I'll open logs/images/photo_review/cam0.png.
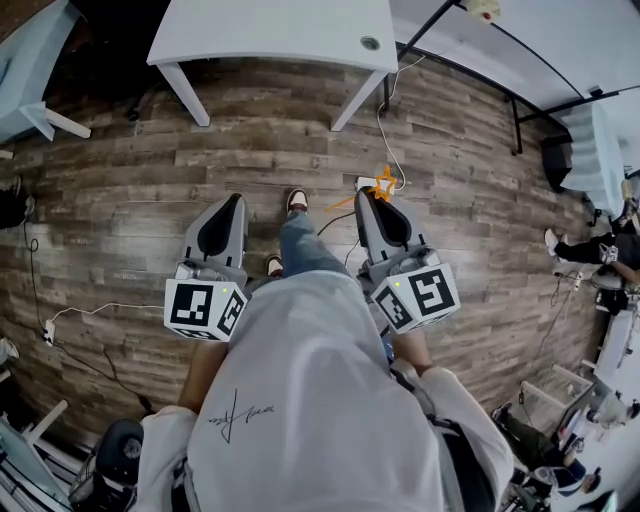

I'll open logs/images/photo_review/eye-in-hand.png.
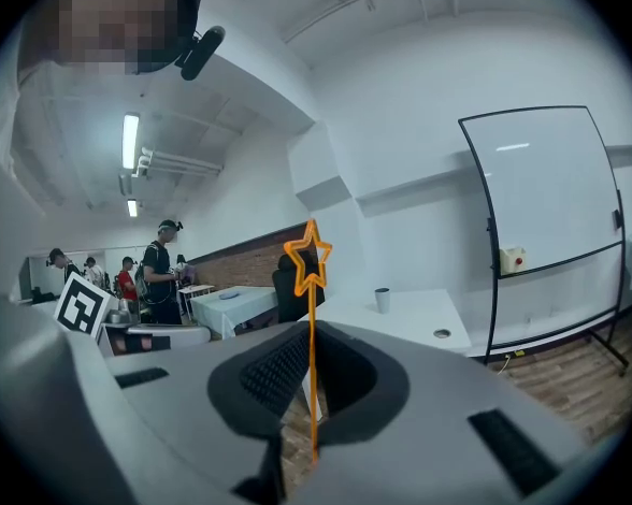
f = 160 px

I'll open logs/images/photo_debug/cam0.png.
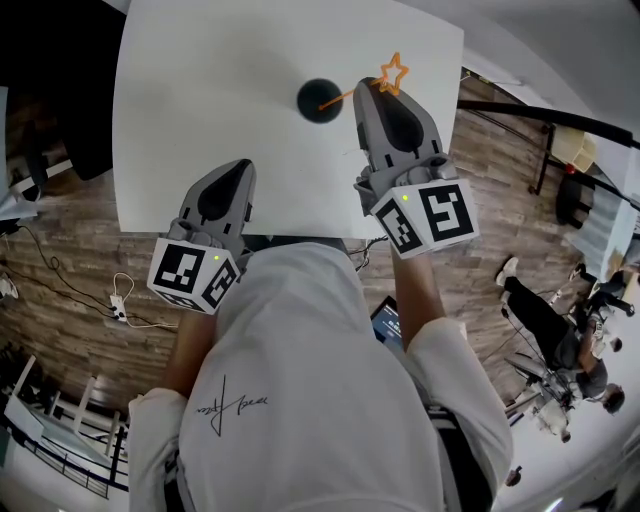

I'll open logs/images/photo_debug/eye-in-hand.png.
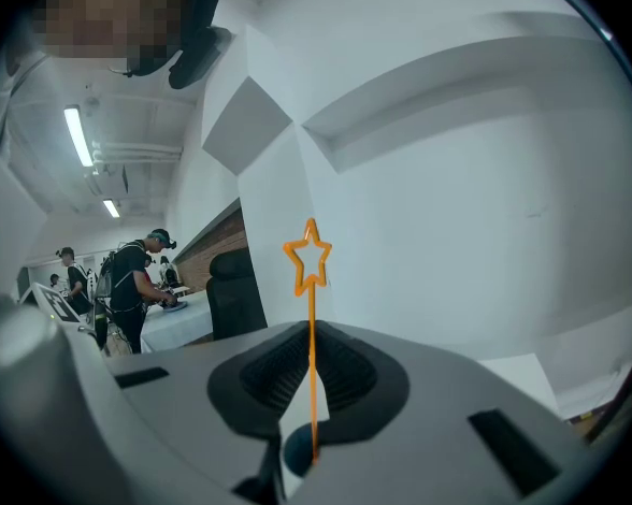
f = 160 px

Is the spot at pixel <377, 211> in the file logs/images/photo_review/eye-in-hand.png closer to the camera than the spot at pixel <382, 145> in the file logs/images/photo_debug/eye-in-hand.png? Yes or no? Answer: No.
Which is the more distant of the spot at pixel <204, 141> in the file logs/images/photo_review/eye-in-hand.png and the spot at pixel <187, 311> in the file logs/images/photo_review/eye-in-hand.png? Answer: The spot at pixel <187, 311> in the file logs/images/photo_review/eye-in-hand.png.
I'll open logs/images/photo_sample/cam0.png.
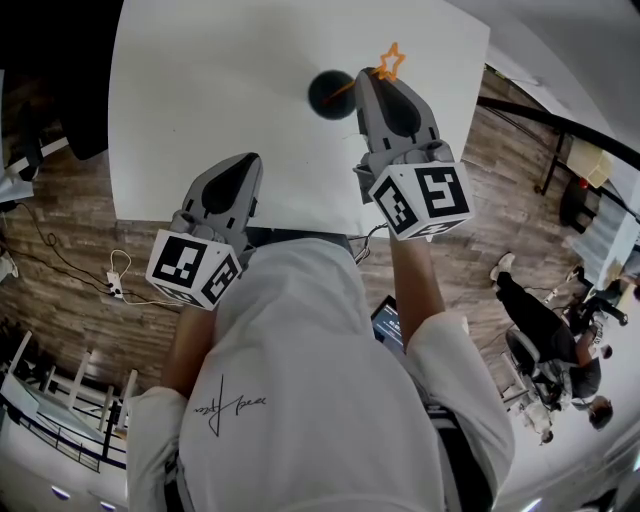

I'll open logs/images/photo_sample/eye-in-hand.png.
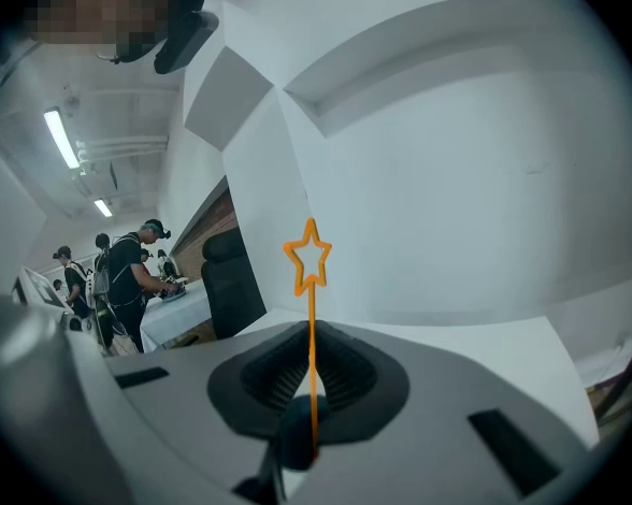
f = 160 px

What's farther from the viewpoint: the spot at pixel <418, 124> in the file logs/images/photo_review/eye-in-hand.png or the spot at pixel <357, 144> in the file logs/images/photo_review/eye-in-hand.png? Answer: The spot at pixel <357, 144> in the file logs/images/photo_review/eye-in-hand.png.
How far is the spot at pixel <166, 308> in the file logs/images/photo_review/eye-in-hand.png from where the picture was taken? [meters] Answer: 1.39 metres.
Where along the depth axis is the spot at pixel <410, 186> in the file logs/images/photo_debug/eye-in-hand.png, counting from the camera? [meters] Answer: 0.42 metres.
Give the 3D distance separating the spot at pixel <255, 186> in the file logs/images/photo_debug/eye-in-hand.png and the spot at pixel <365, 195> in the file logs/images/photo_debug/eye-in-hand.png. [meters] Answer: 0.41 metres.
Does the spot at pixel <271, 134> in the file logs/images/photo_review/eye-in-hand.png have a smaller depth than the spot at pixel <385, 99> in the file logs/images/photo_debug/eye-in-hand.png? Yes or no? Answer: No.
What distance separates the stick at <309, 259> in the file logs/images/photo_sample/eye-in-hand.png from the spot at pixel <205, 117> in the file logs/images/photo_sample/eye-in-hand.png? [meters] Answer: 0.65 metres.
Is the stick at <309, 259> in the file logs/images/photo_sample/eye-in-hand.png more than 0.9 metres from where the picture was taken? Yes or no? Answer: No.
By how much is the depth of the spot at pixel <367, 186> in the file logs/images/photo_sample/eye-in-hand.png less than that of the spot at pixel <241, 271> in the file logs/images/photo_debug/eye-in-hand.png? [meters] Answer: 0.40 metres.
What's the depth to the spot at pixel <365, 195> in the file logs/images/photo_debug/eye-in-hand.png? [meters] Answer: 0.50 metres.
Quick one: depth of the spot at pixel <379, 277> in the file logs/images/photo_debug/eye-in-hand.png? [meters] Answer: 0.53 metres.
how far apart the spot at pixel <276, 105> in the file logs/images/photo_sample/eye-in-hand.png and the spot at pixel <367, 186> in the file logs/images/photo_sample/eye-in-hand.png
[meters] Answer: 0.36 metres.
